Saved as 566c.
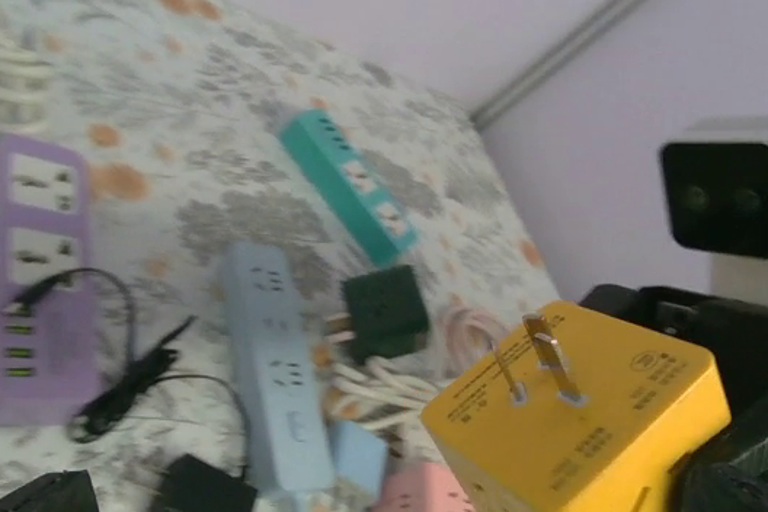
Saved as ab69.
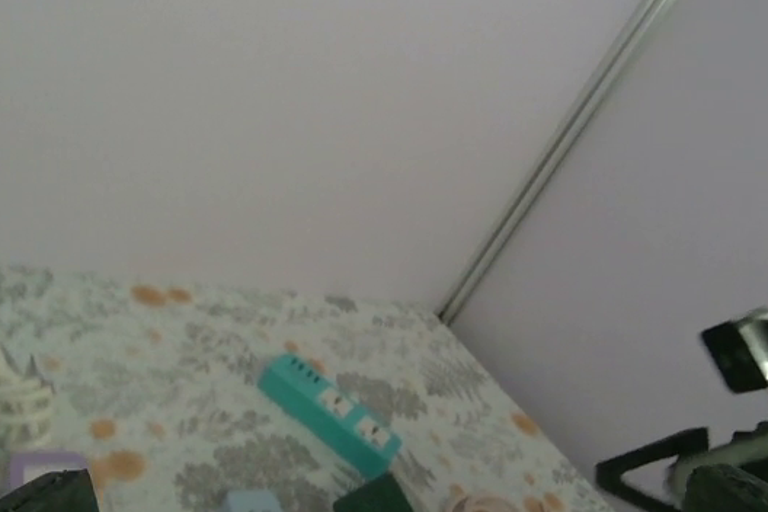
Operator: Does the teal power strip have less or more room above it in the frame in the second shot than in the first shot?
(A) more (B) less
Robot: A
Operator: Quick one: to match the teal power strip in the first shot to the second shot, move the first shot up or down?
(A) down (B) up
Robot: A
